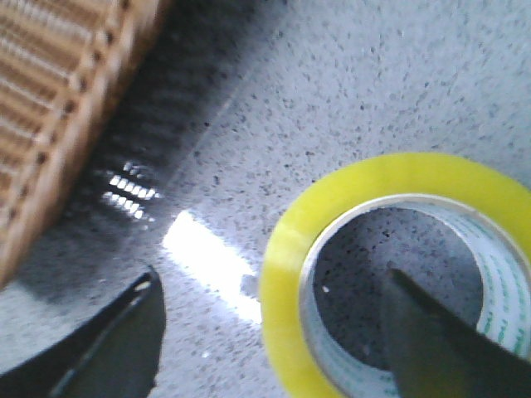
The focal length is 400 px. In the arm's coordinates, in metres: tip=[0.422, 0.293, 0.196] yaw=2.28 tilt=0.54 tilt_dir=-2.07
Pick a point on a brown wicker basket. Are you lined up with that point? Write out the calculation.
Brown wicker basket: pixel (70, 53)
Spot straight below the gripper: (288, 289)
Error right in the picture ≈ -0.109 m
Error up in the picture ≈ 0.114 m
Picture right, in the arm's axes = (cos(yaw), sin(yaw)) = (cos(2.28), sin(2.28)) = (-0.651, 0.759)
Picture up, in the arm's axes = (-sin(yaw), cos(yaw)) = (-0.759, -0.651)
Move = error right × picture right + error up × picture up = -0.109 × (-0.651, 0.759) + 0.114 × (-0.759, -0.651) = (-0.016, -0.157) m
Target = tip + move = (0.422, 0.293) + (-0.016, -0.157) = (0.406, 0.136) m
Length of the move = √((-0.016)² + (-0.157)²) = 0.158 m
Lined up (within 0.02 m)? 0.158 ≥ 0.02, so no
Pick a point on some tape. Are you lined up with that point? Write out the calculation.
Tape: pixel (484, 205)
Spot straight below the gripper: (288, 289)
Error right in the picture ≈ 0.069 m
Error up in the picture ≈ 0.028 m
Picture right, in the arm's axes = (cos(yaw), sin(yaw)) = (cos(2.28), sin(2.28)) = (-0.651, 0.759)
Picture up, in the arm's axes = (-sin(yaw), cos(yaw)) = (-0.759, -0.651)
Move = error right × picture right + error up × picture up = 0.069 × (-0.651, 0.759) + 0.028 × (-0.759, -0.651) = (-0.066, 0.034) m
Target = tip + move = (0.422, 0.293) + (-0.066, 0.034) = (0.356, 0.327) m
Length of the move = √((-0.066)² + 0.034²) = 0.074 m
Lined up (within 0.02 m)? 0.074 ≥ 0.02, so no
